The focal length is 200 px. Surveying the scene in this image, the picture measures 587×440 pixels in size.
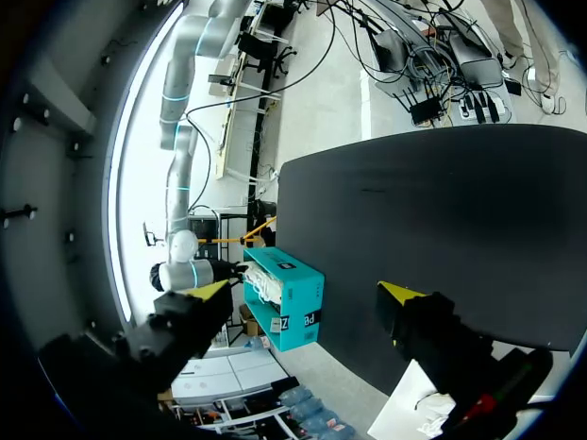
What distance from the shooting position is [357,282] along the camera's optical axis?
1.667 feet

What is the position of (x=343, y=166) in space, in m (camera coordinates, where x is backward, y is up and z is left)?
(-0.563, 0.158, -0.147)

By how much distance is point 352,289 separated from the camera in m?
0.52

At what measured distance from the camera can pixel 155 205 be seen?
8.597 feet

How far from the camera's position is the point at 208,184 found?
119.35 inches

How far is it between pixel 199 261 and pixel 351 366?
0.63 m

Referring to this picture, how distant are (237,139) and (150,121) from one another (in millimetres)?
1647

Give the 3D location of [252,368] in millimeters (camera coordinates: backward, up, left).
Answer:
(-2498, -2395, 684)

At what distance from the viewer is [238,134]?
126.94 inches

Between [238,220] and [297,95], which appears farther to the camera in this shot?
[238,220]

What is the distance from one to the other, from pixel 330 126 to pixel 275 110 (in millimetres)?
1583

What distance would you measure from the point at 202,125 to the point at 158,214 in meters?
1.64

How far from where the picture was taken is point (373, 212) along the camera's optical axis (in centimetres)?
46.9

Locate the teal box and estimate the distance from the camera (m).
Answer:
(288, 296), 0.565 m

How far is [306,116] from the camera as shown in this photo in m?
2.15

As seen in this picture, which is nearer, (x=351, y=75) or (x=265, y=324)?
(x=265, y=324)

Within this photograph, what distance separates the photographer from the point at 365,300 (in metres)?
0.48

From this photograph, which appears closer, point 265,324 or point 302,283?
point 302,283
